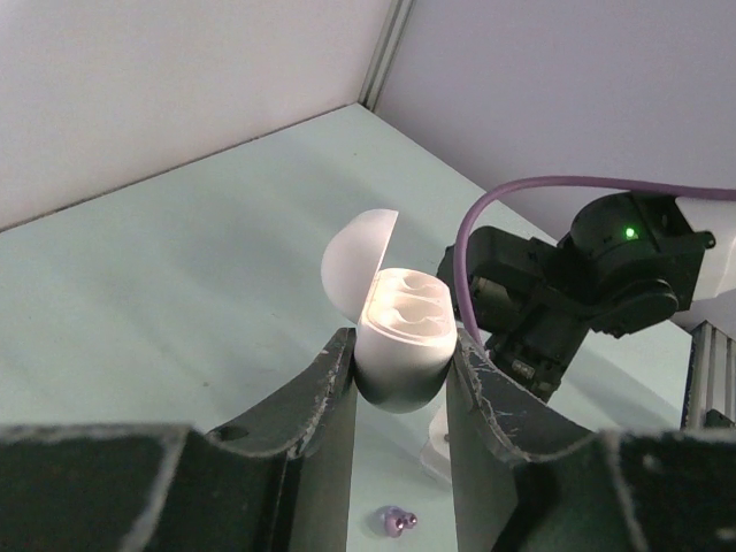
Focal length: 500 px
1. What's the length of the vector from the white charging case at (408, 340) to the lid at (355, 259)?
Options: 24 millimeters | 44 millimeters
24 millimeters
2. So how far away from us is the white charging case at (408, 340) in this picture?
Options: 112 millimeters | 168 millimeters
112 millimeters
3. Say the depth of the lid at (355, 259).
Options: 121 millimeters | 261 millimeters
121 millimeters
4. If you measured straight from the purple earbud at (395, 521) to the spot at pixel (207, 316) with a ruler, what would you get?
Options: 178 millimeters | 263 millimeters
263 millimeters
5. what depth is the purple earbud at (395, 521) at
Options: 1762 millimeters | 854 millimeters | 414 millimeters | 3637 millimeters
414 millimeters
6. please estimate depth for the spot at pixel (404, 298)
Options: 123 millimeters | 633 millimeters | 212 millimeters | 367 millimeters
123 millimeters
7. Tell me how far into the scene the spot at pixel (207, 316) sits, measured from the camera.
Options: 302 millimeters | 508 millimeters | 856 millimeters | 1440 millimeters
508 millimeters
